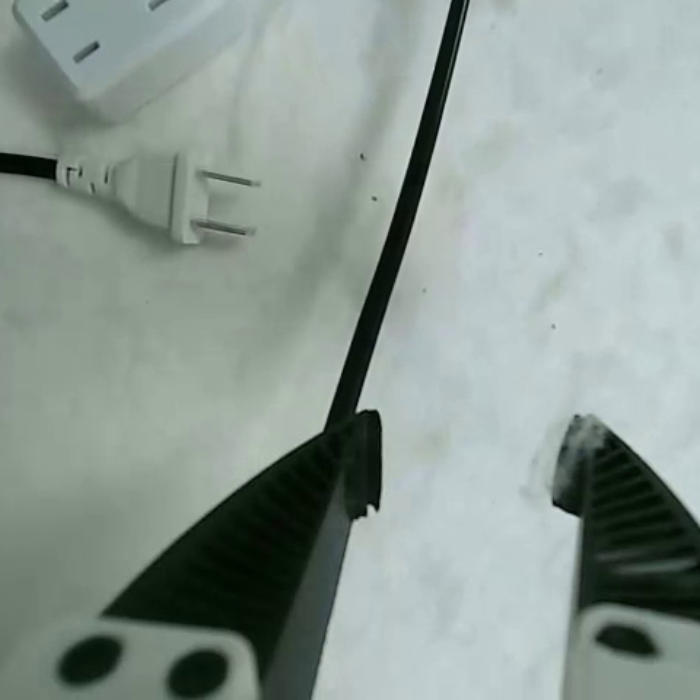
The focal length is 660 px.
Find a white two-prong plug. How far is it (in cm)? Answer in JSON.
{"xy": [169, 190], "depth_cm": 18.1}
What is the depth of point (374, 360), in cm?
18.4
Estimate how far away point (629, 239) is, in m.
0.185
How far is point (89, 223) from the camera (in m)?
0.181
